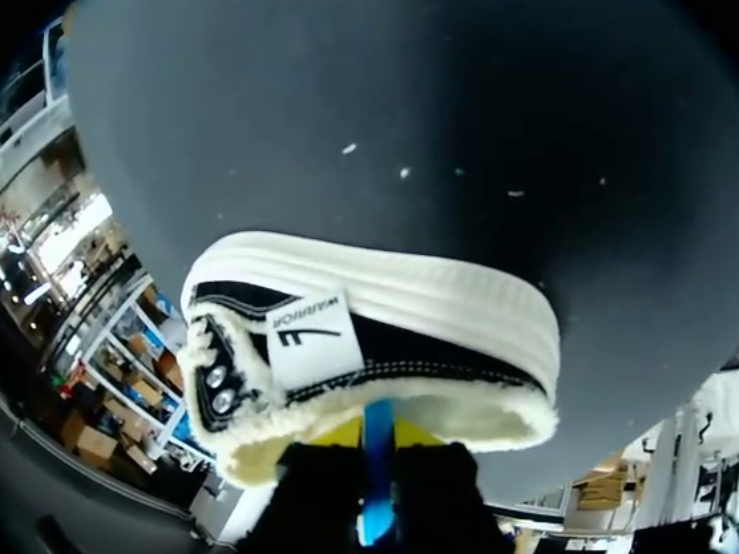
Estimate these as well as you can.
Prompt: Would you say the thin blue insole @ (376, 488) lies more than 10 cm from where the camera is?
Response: Nope.

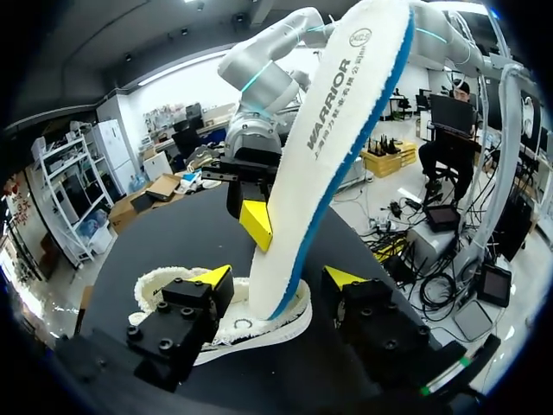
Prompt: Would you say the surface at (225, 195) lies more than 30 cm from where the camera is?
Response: Yep.

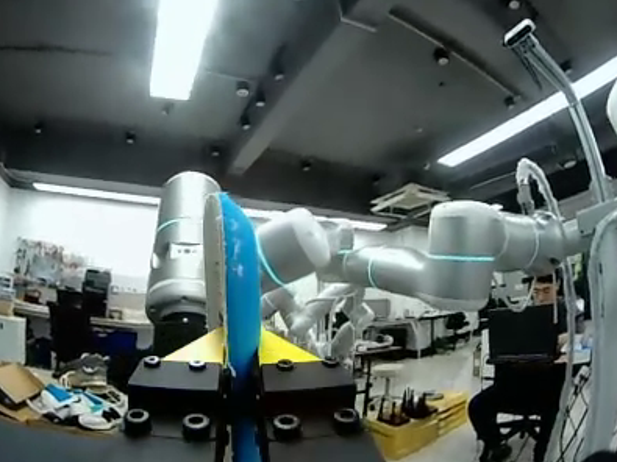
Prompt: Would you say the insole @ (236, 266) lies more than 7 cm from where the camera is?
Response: Yep.

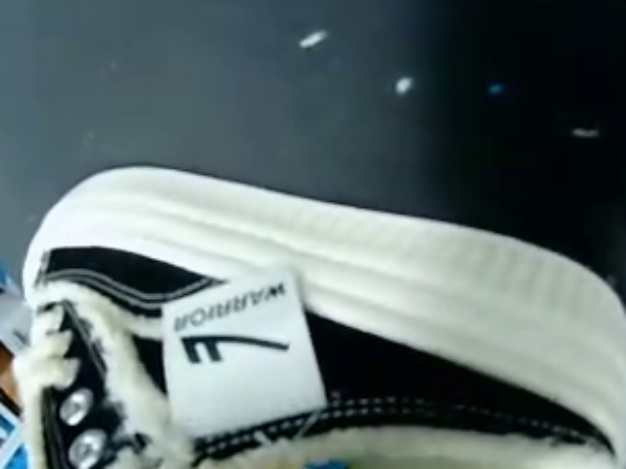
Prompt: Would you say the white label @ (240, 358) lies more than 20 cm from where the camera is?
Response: Nope.

